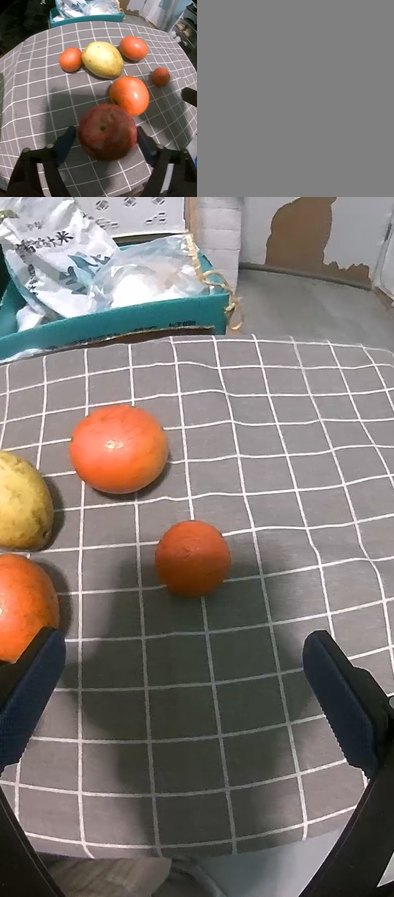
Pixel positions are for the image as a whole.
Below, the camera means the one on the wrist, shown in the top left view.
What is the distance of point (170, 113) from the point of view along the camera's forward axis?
0.162 m

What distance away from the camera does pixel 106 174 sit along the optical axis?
0.107 metres

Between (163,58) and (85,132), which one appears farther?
(163,58)

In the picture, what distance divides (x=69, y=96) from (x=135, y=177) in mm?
180

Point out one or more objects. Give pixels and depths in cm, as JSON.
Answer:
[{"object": "large orange", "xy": [129, 95], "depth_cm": 11.2}, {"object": "red apple", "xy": [107, 131], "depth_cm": 8.6}, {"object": "small dark orange", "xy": [160, 77], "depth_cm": 16.3}, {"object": "yellow-green mango", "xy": [102, 59], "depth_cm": 12.8}]

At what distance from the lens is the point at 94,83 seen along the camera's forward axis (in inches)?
6.81

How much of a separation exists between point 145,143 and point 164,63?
26.5cm

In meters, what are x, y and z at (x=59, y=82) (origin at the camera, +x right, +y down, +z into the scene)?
(-0.072, -0.030, 0.162)

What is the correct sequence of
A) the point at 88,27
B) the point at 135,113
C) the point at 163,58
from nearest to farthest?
the point at 135,113 → the point at 88,27 → the point at 163,58

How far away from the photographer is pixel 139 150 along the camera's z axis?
12.6 centimetres

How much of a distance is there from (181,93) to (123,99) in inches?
3.27

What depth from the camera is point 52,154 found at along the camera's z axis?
6.1cm

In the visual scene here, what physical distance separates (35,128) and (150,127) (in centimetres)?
20.3

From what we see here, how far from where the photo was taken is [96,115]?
9.9 centimetres

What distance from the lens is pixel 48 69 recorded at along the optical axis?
164mm

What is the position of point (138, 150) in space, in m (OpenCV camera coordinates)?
(0.066, 0.086, 0.127)

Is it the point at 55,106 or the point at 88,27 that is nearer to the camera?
the point at 55,106

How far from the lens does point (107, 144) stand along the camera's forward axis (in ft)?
0.260
